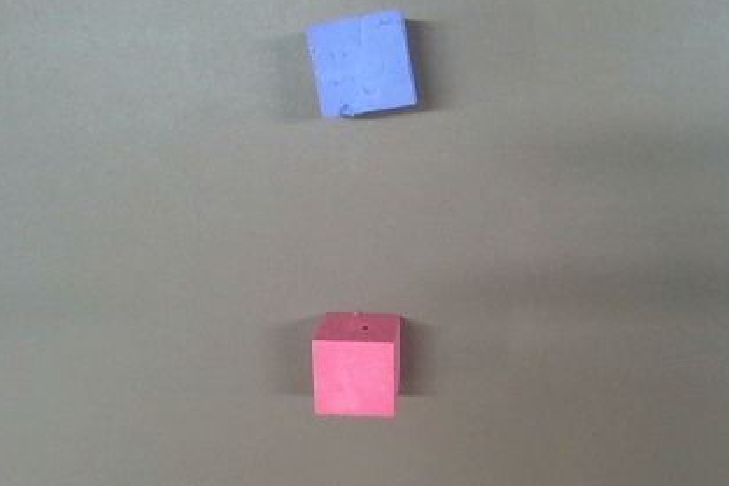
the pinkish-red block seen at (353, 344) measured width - 63 millimeters
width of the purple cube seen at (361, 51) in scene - 62 millimeters
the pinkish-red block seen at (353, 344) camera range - 491 millimeters
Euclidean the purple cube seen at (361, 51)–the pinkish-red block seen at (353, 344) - 200 millimeters
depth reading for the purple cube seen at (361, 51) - 434 millimeters
